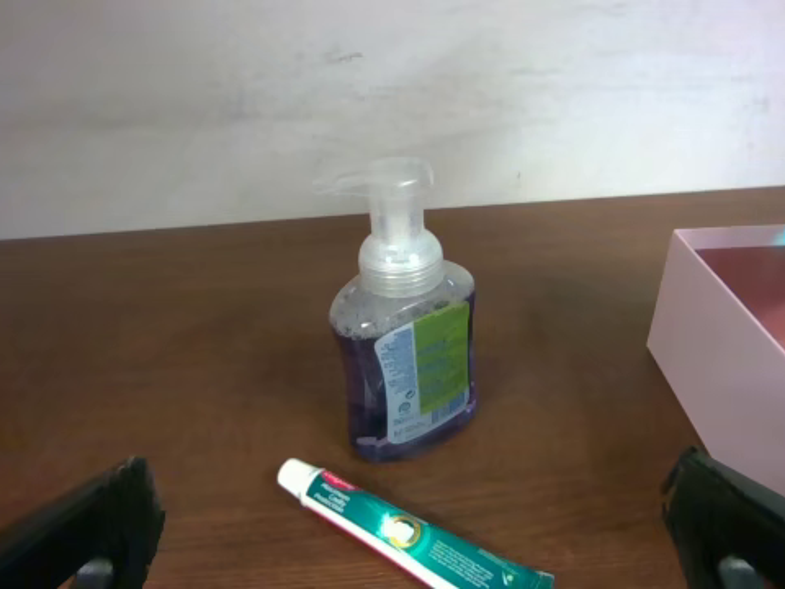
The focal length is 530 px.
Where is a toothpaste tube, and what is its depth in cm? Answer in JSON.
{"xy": [434, 555], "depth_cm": 24.1}
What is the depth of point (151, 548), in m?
0.093
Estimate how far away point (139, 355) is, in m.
0.405
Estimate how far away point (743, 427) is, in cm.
25.8
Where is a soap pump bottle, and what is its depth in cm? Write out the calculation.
Position in the image: (404, 305)
Edge pixels: (330, 310), (473, 308)
Span in the image = √((473 − 330)² + (310 − 308)²) = 143 px
True span ≈ 7.2 cm
Depth = focal length × true span ÷ span in the image = 530 × 7.2 ÷ 143 = 26.7 cm
